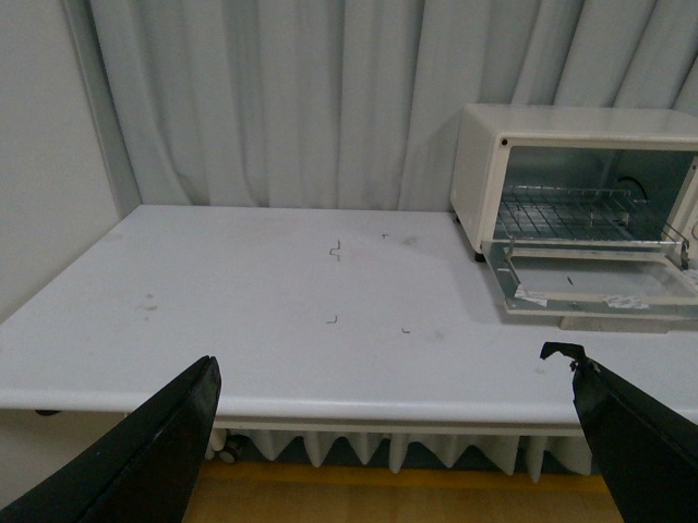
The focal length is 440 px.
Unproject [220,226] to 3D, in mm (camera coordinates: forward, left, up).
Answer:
(795, 233, 76)

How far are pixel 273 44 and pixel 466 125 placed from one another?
1.064 feet

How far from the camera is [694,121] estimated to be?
2.043 feet

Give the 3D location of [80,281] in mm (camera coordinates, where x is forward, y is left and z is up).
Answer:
(608, 378, -20)

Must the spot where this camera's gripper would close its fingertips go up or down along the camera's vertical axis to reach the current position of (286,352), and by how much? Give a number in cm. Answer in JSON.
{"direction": "down", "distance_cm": 7.4}

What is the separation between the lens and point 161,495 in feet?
0.255

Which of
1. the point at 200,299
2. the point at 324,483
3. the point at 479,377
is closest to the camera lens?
the point at 479,377

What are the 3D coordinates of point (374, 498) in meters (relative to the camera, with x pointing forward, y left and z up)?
(0.940, -0.056, -0.501)

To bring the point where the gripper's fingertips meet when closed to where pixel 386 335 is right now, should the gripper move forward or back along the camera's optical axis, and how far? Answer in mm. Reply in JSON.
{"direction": "forward", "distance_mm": 416}

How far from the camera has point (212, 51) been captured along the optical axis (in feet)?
2.218

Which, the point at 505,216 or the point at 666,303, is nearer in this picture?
the point at 666,303

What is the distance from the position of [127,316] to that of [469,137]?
54.1 cm

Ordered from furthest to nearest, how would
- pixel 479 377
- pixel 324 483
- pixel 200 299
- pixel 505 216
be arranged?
pixel 324 483 → pixel 505 216 → pixel 200 299 → pixel 479 377

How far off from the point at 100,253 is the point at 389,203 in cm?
48.9

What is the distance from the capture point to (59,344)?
1.626 feet

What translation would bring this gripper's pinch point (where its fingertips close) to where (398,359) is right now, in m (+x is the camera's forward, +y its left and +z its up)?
(0.381, -0.046, -0.080)

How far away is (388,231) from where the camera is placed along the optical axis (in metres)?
0.781

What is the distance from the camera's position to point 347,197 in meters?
0.789

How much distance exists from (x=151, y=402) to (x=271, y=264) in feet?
1.955

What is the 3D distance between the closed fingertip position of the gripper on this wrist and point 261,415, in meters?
0.353

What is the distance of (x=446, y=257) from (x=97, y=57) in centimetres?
64.5

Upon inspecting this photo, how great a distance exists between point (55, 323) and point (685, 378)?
71.8cm

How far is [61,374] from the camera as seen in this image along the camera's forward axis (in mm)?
457

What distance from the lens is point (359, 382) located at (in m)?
0.452

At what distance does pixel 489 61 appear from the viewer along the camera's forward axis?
2.212ft

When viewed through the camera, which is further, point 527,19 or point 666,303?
point 527,19

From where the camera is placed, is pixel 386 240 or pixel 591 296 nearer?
pixel 591 296
